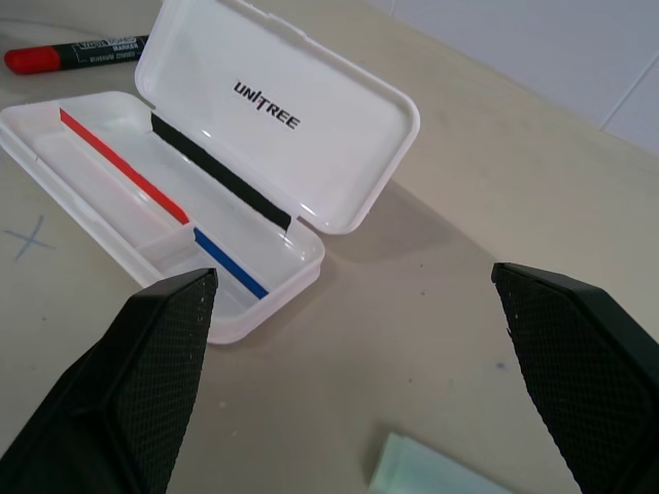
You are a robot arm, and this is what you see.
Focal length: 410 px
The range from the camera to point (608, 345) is 6.3 centimetres.
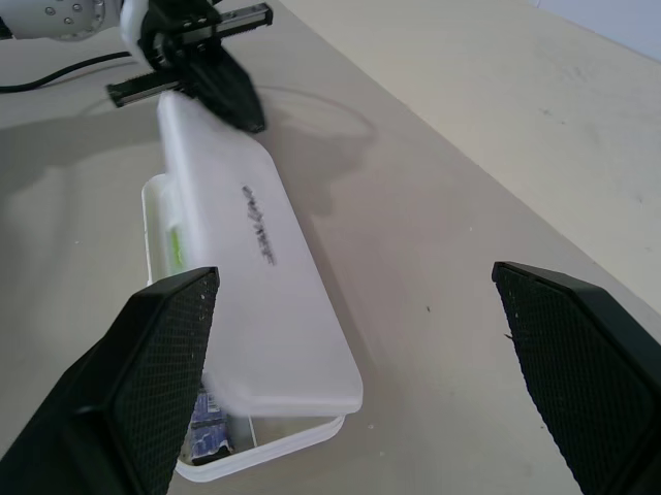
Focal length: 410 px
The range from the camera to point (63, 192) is 27.7 centimetres.
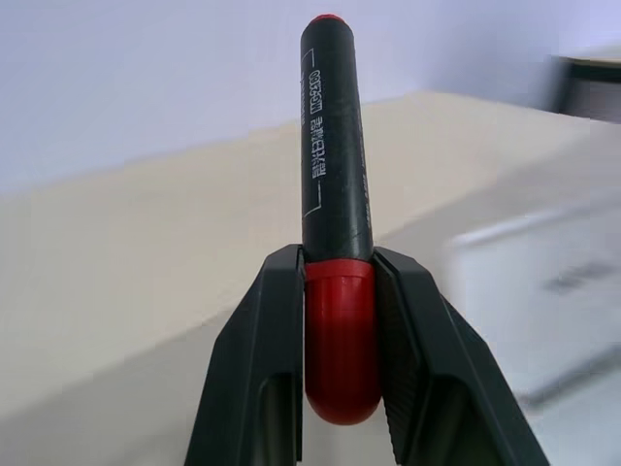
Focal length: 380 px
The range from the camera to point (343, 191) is 9.5 centimetres.
